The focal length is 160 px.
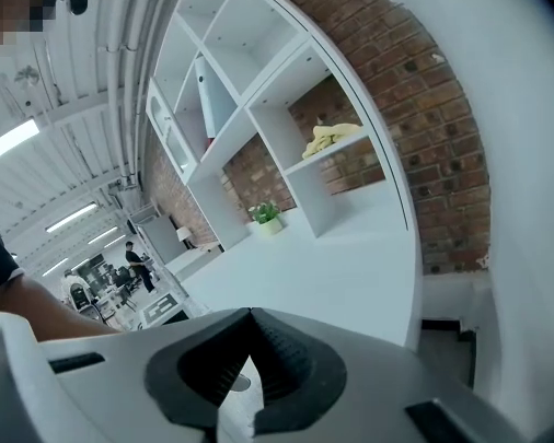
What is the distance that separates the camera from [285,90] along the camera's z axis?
45.6cm

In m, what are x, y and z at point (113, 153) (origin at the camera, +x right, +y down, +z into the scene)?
(-2.848, -1.275, 1.981)

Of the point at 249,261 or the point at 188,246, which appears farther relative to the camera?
the point at 188,246

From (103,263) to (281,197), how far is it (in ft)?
17.293

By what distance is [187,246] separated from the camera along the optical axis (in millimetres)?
2706

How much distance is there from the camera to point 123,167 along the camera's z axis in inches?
79.38

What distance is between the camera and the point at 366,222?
0.490 meters

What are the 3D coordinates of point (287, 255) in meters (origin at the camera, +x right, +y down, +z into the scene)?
(0.038, 0.118, 0.573)

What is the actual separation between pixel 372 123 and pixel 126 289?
5517 millimetres

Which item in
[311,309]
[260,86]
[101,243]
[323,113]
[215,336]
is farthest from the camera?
[101,243]

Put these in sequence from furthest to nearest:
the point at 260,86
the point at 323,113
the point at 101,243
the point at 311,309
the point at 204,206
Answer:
the point at 101,243
the point at 204,206
the point at 323,113
the point at 260,86
the point at 311,309

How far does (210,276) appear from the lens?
735mm

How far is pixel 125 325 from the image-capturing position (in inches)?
88.91

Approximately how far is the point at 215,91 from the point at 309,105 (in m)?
0.386

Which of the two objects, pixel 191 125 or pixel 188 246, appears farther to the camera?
pixel 188 246

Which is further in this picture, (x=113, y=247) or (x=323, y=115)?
(x=113, y=247)

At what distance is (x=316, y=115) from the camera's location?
63.3cm

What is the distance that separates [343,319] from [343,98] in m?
0.712

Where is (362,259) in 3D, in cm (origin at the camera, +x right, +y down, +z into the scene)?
(19.9, 8.5, 35.9)

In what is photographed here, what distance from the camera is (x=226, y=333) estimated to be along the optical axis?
0.076 meters

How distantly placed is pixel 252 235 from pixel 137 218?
3087 mm

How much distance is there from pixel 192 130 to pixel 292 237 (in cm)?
75.3

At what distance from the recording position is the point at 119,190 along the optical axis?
2.782 meters
